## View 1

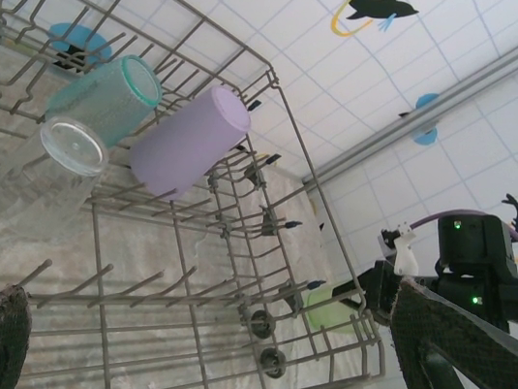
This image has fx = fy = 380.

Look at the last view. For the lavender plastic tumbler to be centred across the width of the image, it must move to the right.
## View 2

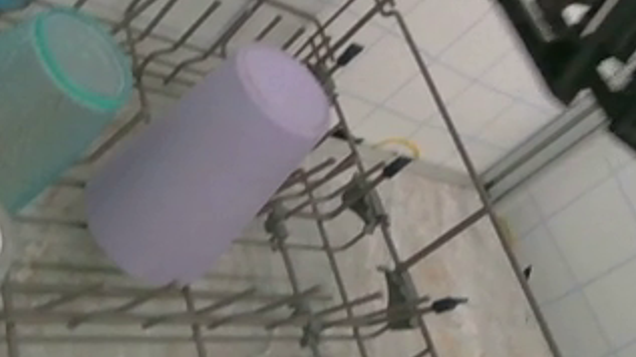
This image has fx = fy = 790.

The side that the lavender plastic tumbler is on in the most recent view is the left.
